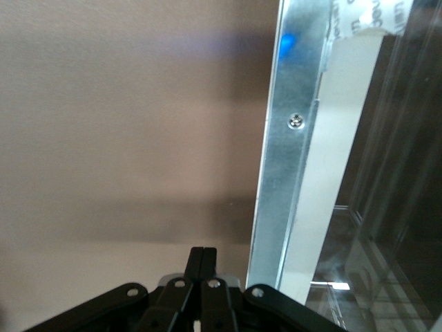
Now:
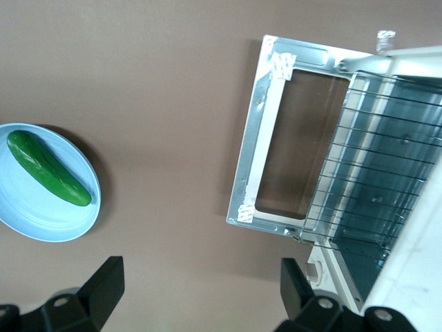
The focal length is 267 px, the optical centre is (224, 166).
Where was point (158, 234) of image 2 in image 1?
out of view
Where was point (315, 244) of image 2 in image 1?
out of view
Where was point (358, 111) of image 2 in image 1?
out of view
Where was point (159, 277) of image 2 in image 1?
out of view
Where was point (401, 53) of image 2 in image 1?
out of view
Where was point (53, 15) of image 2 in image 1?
out of view
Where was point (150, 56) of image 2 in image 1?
out of view
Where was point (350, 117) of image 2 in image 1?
out of view
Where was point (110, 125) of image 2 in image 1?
out of view
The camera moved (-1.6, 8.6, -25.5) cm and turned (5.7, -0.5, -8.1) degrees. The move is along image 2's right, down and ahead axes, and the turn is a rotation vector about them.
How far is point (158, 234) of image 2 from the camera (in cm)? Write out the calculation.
Same point in image 1: out of view, so can't triangulate
Estimated depth ≈ 51.0 cm
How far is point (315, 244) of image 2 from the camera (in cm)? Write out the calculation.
Same point in image 1: out of view, so can't triangulate
Estimated depth ≈ 44.7 cm
